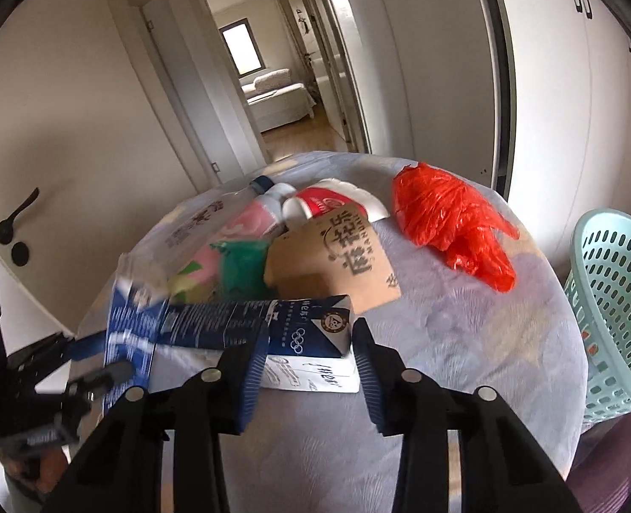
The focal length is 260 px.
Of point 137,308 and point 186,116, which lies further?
point 186,116

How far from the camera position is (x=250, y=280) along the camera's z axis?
19.2 cm

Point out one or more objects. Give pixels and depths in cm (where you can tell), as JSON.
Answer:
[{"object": "teal laundry basket", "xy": [610, 310]}, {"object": "brown paper bag", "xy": [343, 259], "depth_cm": 17.1}, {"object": "red plastic bag", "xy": [449, 217], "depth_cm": 16.2}, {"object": "table", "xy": [462, 336], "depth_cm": 14.9}]

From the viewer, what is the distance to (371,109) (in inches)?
33.98

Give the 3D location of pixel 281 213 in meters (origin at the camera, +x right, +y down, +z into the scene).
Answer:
(-0.033, -0.041, 0.245)

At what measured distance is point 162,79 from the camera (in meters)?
1.498

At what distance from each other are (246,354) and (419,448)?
67 mm

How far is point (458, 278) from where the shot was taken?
0.179 metres

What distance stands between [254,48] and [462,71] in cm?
483.1

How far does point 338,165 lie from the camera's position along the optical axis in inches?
13.18

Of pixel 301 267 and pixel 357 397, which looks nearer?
pixel 357 397

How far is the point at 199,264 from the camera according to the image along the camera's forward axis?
0.199 meters

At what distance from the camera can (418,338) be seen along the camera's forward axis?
0.159 meters

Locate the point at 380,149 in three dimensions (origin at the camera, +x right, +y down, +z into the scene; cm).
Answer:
(26.6, -43.6, 98.0)

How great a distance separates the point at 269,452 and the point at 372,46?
1065mm

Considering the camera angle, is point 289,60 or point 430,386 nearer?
point 430,386

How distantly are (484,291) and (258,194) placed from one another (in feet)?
0.787

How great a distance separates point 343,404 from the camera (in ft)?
0.470
